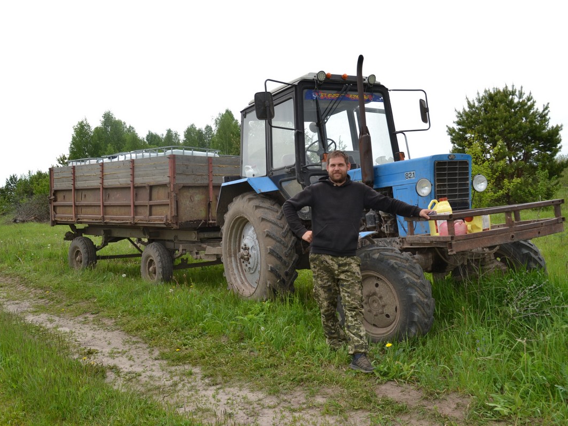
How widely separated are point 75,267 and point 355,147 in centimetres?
717

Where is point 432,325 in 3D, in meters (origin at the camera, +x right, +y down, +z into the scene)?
(1.32, 1.00, 4.25)

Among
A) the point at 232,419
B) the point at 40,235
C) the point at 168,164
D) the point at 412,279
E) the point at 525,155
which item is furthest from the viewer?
the point at 525,155

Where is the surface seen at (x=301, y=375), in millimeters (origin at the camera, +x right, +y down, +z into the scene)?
(140, 1334, 3919)

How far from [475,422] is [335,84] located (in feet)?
13.2

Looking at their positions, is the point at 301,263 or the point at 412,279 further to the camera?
the point at 301,263

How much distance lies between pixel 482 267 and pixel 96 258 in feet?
25.5

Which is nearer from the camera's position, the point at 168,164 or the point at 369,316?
the point at 369,316

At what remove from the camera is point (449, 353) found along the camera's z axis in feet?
12.8

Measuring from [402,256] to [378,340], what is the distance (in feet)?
2.63

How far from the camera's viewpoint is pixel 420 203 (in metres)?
4.70

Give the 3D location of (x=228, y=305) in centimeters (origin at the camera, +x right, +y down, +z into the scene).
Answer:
(-70, 116, 595)

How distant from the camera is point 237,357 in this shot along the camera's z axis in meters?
4.41

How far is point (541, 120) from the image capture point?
980 inches

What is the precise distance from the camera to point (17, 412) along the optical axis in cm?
345

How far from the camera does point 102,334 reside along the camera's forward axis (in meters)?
5.62

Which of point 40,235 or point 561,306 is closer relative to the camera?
point 561,306

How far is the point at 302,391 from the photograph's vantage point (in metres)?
3.70

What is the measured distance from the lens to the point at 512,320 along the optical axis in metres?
4.26

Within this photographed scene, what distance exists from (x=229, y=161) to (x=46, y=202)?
25.7 m

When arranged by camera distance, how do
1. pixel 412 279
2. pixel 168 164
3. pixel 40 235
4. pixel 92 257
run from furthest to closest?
pixel 40 235 → pixel 92 257 → pixel 168 164 → pixel 412 279

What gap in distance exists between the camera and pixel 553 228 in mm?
4647

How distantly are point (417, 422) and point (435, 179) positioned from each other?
240 centimetres
